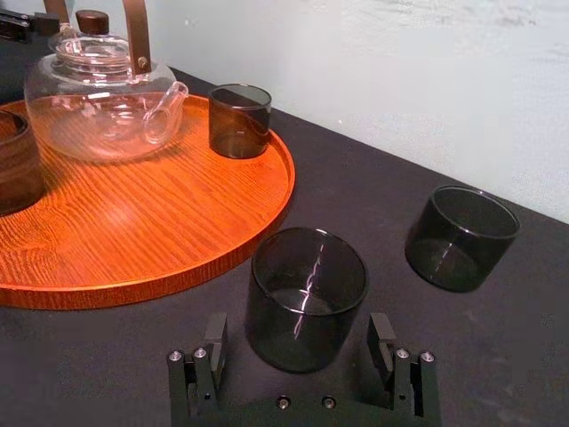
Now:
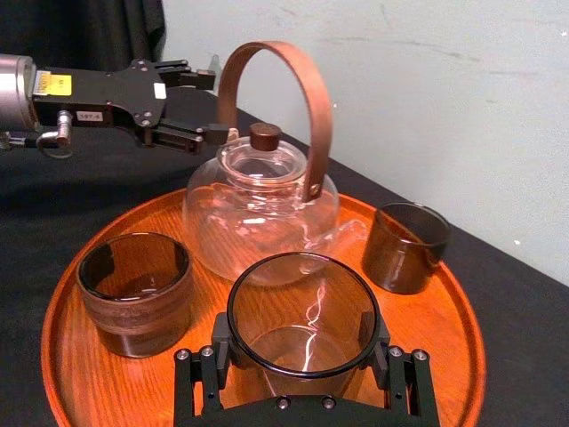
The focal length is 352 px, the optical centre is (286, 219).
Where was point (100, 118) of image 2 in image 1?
out of view
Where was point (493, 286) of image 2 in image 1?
[318, 150]
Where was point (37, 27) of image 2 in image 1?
out of view
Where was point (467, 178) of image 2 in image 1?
[298, 73]
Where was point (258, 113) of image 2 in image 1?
hidden
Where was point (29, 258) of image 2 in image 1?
out of view
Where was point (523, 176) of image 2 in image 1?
[335, 64]
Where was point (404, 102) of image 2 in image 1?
[240, 10]
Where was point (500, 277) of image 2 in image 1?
[324, 145]
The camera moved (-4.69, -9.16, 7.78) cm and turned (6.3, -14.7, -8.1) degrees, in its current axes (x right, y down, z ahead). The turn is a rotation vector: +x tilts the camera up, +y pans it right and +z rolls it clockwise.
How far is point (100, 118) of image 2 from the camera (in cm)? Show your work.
Match in image 1: out of view, so can't triangulate
Estimated depth ≈ 29.9 cm
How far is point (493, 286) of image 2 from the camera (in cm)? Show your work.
Match in image 1: (318, 150)
Lens distortion: small
Without the rotation = (318, 150) rotated by (-6.3, 14.7, 8.1) degrees = (419, 199)
Parallax in y = 199 - 286 = -87 px
Pixels from centre = 199 - 219 = -20 px
Depth = (focal length * move down - pixels from centre * move ahead) / parallax = (352 * (-9.16) - (-20) * 7.78) / (-87) = (-3224.32 - (-155.6)) / (-87) = -3068.72 / (-87) = 35.3 cm
